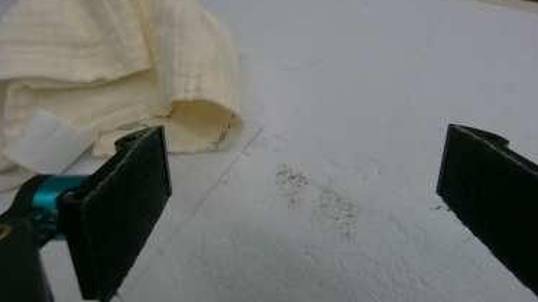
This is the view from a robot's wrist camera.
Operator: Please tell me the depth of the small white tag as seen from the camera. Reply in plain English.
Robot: Depth: 0.177m.
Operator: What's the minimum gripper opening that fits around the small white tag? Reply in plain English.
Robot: Approximately 0.032m.
